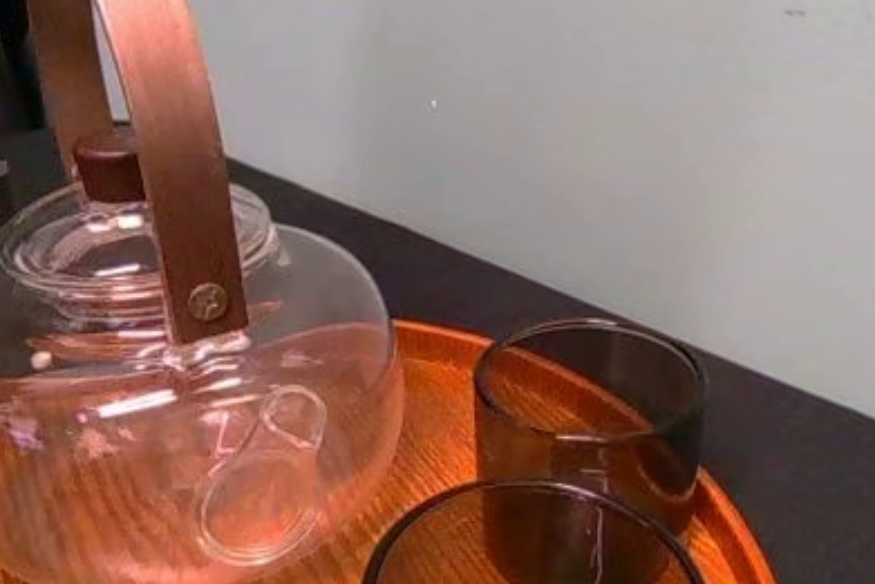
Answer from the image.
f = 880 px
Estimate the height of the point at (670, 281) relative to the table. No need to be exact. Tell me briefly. Its height is 2 cm.
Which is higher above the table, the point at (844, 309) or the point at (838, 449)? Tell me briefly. The point at (844, 309) is higher.
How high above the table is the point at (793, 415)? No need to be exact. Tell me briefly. It's 0 cm up.
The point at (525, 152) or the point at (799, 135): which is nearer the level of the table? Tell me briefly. The point at (525, 152) is lower.
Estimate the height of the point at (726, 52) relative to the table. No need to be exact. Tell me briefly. It's 13 cm up.
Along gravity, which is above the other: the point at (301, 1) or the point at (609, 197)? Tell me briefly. The point at (301, 1) is higher.
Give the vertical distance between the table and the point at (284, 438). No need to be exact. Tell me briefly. Its height is 6 cm.
